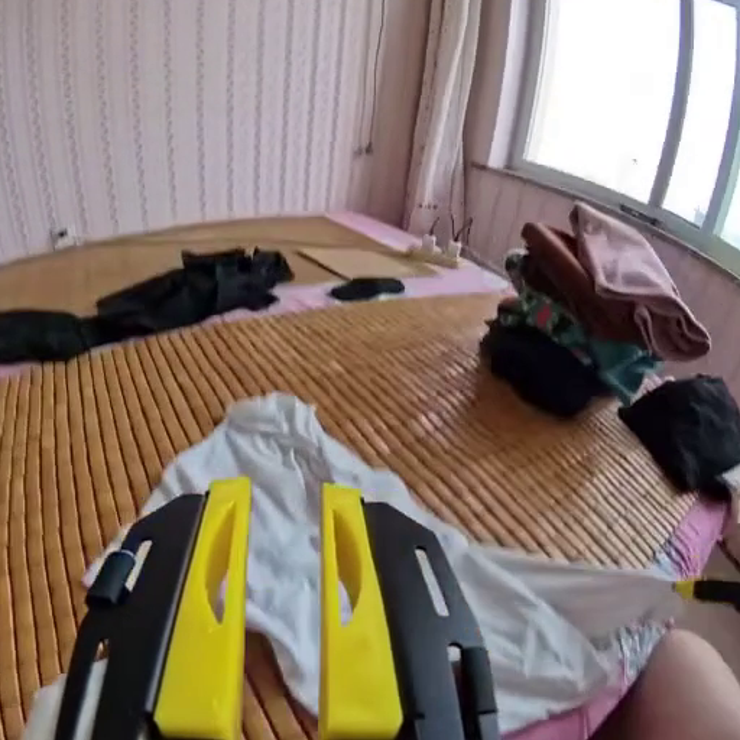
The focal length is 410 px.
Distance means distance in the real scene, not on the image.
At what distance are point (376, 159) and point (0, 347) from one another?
2212mm

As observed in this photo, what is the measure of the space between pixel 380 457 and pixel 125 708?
1.960 ft

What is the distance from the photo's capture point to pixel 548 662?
14.82 inches

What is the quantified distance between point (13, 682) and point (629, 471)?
3.421ft

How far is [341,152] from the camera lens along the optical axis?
2207 millimetres

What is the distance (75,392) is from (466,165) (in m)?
2.395

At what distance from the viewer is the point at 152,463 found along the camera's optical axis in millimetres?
530

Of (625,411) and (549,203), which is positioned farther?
(549,203)

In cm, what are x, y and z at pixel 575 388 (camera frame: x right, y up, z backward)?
(44.4, -1.9, -84.0)

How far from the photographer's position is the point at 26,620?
278mm

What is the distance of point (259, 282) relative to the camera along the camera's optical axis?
1122 mm

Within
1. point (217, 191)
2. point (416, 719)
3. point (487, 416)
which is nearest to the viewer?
point (416, 719)

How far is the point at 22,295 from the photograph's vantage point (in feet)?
3.392

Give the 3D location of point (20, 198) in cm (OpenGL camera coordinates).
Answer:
(-142.4, 87.0, -130.5)

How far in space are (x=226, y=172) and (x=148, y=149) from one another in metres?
0.402

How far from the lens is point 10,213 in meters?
1.300

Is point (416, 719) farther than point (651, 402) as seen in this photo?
No

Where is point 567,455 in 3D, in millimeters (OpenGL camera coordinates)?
(383, -144, -736)

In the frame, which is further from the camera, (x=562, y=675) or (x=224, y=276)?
(x=224, y=276)

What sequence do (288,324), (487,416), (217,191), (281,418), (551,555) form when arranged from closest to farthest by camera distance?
(551,555) < (281,418) < (487,416) < (288,324) < (217,191)

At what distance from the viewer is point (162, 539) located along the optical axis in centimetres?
8.0

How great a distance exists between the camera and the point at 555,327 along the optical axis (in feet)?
2.891

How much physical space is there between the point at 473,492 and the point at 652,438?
21.37 inches
